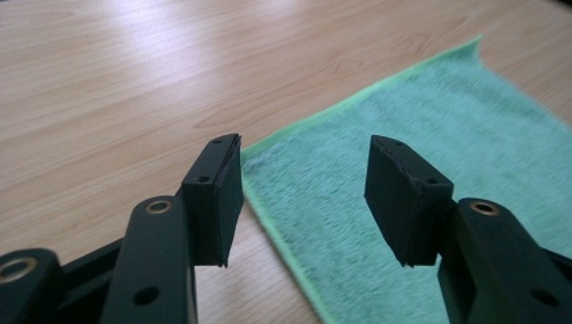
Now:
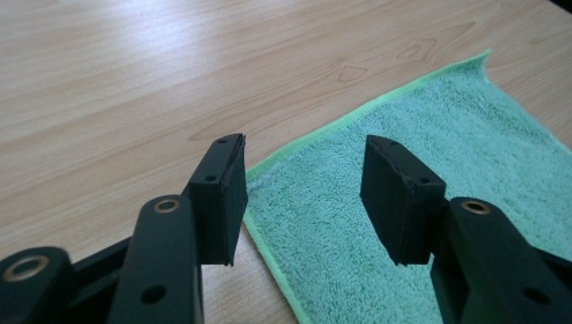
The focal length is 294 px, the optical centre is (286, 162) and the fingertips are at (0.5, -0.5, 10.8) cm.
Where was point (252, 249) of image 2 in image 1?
[255, 223]
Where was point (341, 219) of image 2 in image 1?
[342, 194]
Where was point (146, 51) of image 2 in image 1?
[152, 53]
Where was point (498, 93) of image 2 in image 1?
[493, 77]
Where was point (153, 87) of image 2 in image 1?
[159, 83]
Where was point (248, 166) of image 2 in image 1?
[249, 143]
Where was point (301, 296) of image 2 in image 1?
[304, 264]
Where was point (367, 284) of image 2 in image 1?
[369, 253]
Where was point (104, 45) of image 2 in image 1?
[114, 49]
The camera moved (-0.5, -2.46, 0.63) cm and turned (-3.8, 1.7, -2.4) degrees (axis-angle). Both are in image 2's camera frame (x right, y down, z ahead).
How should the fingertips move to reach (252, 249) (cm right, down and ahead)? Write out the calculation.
Same point in image 1: (255, 223)
Lens distortion: small
With the camera's turn undone = (255, 223) rotated by (3.8, -1.7, 2.4) degrees = (244, 202)
Disparity in y = 202 - 249 = -47 px
Pixels from centre = 202 - 162 = 40 px
Depth = (focal length × move down - pixels from centre × move ahead) / disparity = (294 × (-2.46) - 40 × 0.63) / (-47) = (-723.24 - 25.2) / (-47) = -748.44 / (-47) = 15.9 cm
Right of the camera = (x - centre x) × depth / focal length = (252 - 286) × 15.9 / 294 = -1.8 cm
Down from the camera = (y - centre y) × depth / focal length = (249 - 162) × 15.9 / 294 = 4.7 cm
Offset = (right, down, depth) - fingertips = (-1.8, 4.7, 15.9) - (0.5, -0.5, 10.8) = (-2.3, 5.2, 5.1) cm
Between the fingers? no
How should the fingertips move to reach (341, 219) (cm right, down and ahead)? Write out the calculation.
Same point in image 1: (342, 194)
Lens distortion: small
With the camera's turn undone = (342, 194) rotated by (3.8, -1.7, 2.4) degrees = (332, 176)
Disparity in y = 176 - 219 = -43 px
Pixels from centre = 176 - 162 = 14 px
Depth = (focal length × move down - pixels from centre × move ahead) / disparity = (294 × (-2.46) - 14 × 0.63) / (-43) = (-723.24 - 8.82) / (-43) = -732.06 / (-43) = 17.0 cm
Right of the camera = (x - centre x) × depth / focal length = (341 - 286) × 17.0 / 294 = 3.2 cm
Down from the camera = (y - centre y) × depth / focal length = (219 - 162) × 17.0 / 294 = 3.3 cm
Offset = (right, down, depth) - fingertips = (3.2, 3.3, 17.0) - (0.5, -0.5, 10.8) = (2.7, 3.8, 6.2) cm
Between the fingers? no
